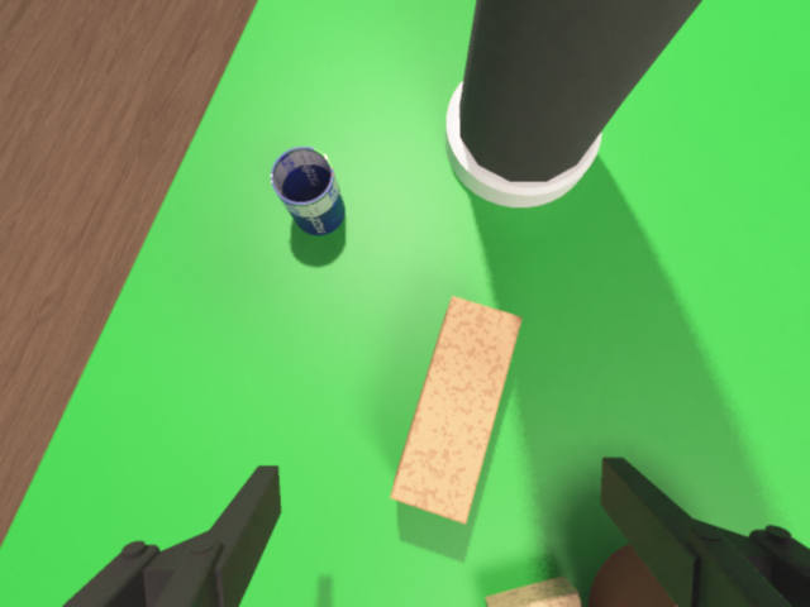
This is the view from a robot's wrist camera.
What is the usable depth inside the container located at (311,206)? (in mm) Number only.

42

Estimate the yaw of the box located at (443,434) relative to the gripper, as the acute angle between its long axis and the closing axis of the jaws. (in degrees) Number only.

71

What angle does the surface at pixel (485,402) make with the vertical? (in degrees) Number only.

90

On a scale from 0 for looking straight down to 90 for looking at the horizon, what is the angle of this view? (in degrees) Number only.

12

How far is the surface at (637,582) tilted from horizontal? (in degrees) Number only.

90

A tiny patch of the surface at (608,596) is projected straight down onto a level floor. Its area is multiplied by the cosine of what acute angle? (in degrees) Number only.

90

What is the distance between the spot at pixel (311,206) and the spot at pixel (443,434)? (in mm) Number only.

128

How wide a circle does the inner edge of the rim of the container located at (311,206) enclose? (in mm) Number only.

30

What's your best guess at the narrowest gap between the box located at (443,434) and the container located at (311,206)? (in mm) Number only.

82

